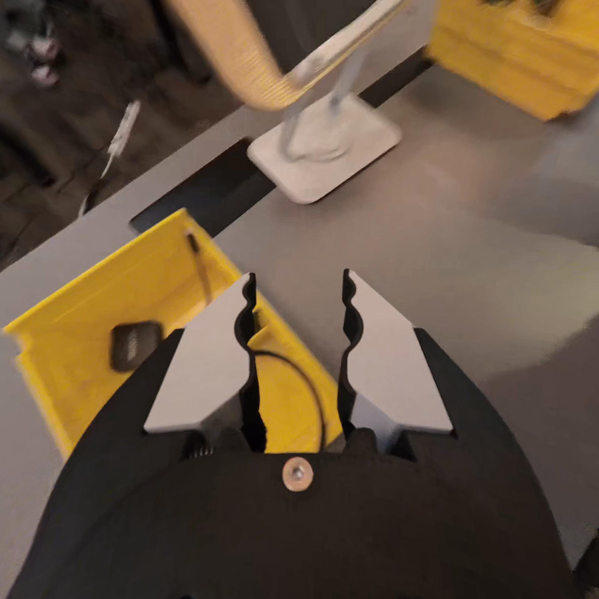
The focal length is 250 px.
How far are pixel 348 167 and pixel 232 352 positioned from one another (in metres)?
0.42

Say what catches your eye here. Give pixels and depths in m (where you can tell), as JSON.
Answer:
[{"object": "grey table", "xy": [421, 259], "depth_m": 0.369}, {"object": "switch", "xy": [134, 345], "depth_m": 0.328}, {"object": "thin black cable", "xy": [310, 383]}, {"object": "yellow bin", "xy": [97, 311], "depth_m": 0.297}]

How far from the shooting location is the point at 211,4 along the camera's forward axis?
20.5 centimetres

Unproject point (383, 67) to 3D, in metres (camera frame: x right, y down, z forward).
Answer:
(0.166, -0.458, 0.496)

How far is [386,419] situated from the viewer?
0.206 ft

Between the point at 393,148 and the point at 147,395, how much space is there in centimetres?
50.7

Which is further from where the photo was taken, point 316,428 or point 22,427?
point 22,427

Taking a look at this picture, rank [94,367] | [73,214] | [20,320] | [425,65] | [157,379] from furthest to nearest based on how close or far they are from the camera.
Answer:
[73,214] > [425,65] > [94,367] > [20,320] > [157,379]

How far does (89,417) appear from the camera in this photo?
0.806ft

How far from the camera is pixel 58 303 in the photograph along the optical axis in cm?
25.8

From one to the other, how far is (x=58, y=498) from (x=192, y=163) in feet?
1.62

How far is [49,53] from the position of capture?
1503 millimetres

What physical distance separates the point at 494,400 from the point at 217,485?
1.238ft

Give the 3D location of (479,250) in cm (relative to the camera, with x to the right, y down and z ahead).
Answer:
(26.6, -7.3, 37.1)

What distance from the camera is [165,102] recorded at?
1463 mm

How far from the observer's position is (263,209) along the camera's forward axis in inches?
15.86

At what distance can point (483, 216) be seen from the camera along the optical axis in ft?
1.27

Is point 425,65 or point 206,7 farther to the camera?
point 425,65
